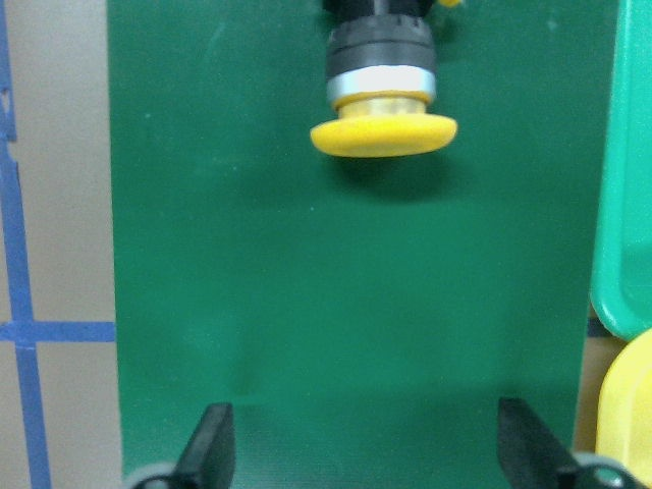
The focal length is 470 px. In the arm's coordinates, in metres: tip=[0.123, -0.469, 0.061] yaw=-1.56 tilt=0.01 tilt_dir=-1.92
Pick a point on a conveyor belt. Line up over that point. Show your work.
Conveyor belt: at (255, 305)
Where the gripper would land: (363, 418)
Gap right in the picture ≈ -0.035 m
Gap up in the picture ≈ 0.041 m
Picture right, in the arm's axes = (cos(yaw), sin(yaw)) = (cos(-1.56), sin(-1.56)) = (0.011, -1.000)
Picture up, in the arm's axes = (-sin(yaw), cos(yaw)) = (1.000, 0.011)
Move = gap right · picture right + gap up · picture up = -0.035 · (0.011, -1.000) + 0.041 · (1.000, 0.011) = (0.041, 0.035) m
Goal = tip + move = (0.123, -0.469) + (0.041, 0.035) = (0.164, -0.434) m
Length of the move = √(0.041² + 0.035²) = 0.054 m
Lined up to begin with (within 0.02 m)? 0.054 ≥ 0.02, so no
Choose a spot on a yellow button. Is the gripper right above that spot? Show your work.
Yellow button: at (382, 132)
Where the gripper would land: (363, 418)
Gap right in the picture ≈ 0.002 m
Gap up in the picture ≈ 0.090 m
Picture right, in the arm's axes = (cos(yaw), sin(yaw)) = (cos(-1.56), sin(-1.56)) = (0.011, -1.000)
Picture up, in the arm's axes = (-sin(yaw), cos(yaw)) = (1.000, 0.011)
Move = gap right · picture right + gap up · picture up = 0.002 · (0.011, -1.000) + 0.090 · (1.000, 0.011) = (0.090, -0.001) m
Goal = tip + move = (0.123, -0.469) + (0.090, -0.001) = (0.213, -0.470) m
Length of the move = √(0.090² + (-0.001)²) = 0.090 m
Lined up (within 0.02 m)? 0.090 ≥ 0.02, so no
